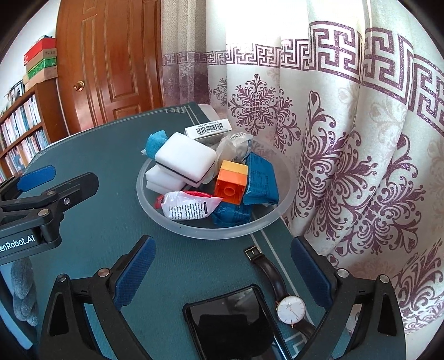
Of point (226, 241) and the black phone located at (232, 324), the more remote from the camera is point (226, 241).
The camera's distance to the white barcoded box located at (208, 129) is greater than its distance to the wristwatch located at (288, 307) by 3.6 inches.
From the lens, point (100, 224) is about 7.8 inches away.
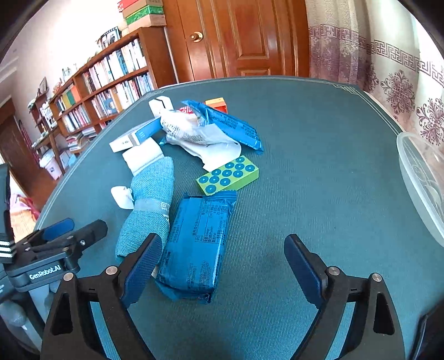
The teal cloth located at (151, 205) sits 5.5 inches from the camera.
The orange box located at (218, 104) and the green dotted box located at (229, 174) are 5.9 inches apart.
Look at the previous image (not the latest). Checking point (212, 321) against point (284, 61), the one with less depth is point (212, 321).
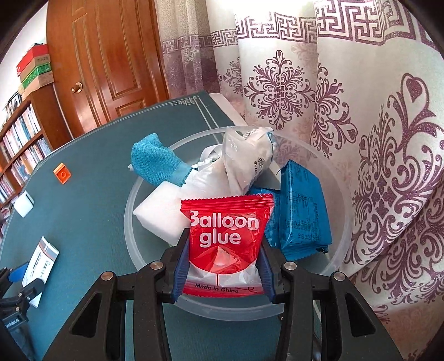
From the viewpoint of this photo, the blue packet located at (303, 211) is 4.7 inches away.
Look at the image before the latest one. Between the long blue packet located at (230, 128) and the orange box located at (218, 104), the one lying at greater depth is the orange box.
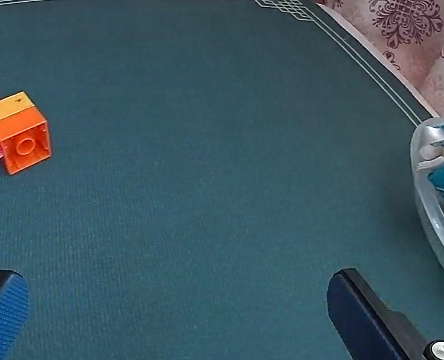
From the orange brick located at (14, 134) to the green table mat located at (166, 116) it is 4.7 inches.
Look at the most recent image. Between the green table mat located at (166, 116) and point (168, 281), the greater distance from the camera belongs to the green table mat located at (166, 116).
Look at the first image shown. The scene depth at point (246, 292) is 5.5 inches.
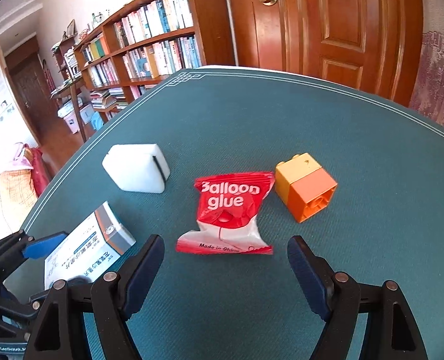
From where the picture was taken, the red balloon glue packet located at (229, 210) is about 5.2 inches away.
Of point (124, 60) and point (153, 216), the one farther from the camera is point (124, 60).
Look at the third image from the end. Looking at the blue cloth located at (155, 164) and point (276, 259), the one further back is the blue cloth located at (155, 164).
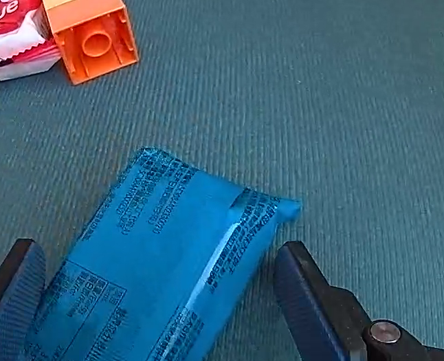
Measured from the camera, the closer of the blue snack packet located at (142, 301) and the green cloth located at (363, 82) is the blue snack packet.
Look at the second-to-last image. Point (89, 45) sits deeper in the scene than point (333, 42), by 23.2 inches.
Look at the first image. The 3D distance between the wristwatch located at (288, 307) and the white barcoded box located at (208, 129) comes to 9.0 inches.
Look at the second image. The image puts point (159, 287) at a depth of 4.2 inches.
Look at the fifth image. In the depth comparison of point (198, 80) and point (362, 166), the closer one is point (362, 166).
